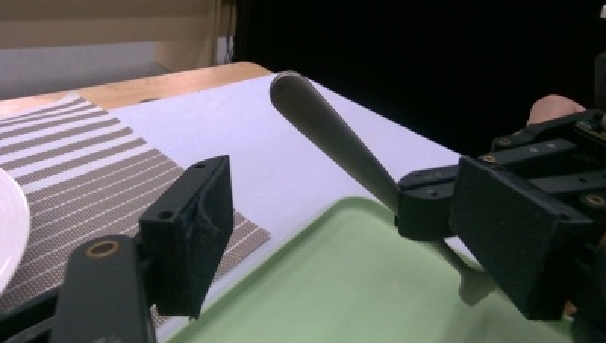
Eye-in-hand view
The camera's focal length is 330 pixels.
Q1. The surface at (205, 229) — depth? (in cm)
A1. About 8.0 centimetres

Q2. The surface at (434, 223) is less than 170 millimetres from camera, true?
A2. Yes

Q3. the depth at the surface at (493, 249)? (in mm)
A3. About 83 millimetres

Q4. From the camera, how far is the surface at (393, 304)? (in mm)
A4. About 233 millimetres

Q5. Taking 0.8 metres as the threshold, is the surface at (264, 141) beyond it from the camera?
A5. No

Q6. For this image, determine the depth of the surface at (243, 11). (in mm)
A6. About 1410 millimetres

